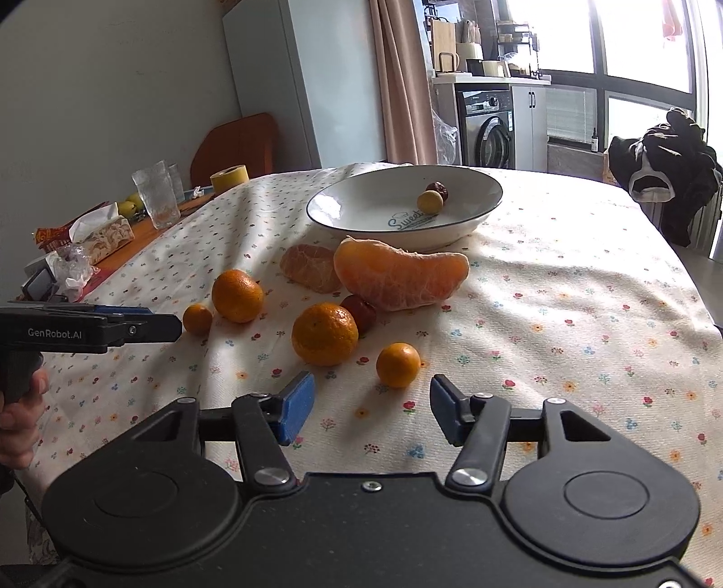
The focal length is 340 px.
(1) What is the depth value of point 418,436?
Solution: 15.8 cm
(2) Along the viewing direction, how far away is point 299,176?
Solution: 64.2 cm
(3) How distant is point 542,300 from point 418,436?
Solution: 14.0 cm
(4) Which has more distance from the camera: point 126,139 or point 153,272?
Solution: Point 126,139
(5) depth of point 643,367
Solution: 15.5 cm
